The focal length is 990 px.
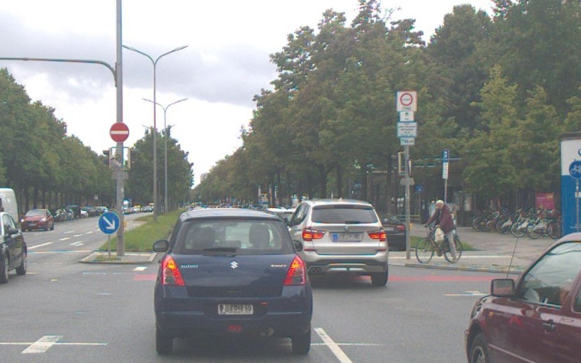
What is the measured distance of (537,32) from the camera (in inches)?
2389

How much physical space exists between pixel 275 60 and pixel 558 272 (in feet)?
197

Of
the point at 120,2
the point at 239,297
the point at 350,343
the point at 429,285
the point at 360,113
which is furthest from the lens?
the point at 360,113

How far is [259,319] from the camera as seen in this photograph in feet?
31.9

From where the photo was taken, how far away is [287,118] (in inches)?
2319

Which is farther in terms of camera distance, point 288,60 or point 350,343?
point 288,60

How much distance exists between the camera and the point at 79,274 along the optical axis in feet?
71.6

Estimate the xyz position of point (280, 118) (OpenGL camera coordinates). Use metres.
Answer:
(-0.70, 4.02, -66.43)

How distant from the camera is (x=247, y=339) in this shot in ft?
33.1

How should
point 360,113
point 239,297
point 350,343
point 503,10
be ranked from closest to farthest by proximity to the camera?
point 239,297
point 350,343
point 360,113
point 503,10

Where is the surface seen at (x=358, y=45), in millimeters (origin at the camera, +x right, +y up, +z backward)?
(3305, 6373, -48968)

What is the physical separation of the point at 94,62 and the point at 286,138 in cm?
3463

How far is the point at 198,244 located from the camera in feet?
35.6

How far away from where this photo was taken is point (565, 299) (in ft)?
22.6

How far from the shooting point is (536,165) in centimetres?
4514

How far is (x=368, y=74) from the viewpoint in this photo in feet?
161

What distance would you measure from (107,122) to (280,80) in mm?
36683

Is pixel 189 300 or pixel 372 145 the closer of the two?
pixel 189 300

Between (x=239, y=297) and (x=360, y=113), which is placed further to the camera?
(x=360, y=113)

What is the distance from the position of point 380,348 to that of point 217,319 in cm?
226

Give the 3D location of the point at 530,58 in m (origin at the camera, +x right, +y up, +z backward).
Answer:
(14.80, 7.22, -62.57)

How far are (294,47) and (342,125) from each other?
2444 centimetres

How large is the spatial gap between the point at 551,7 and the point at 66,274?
4553cm
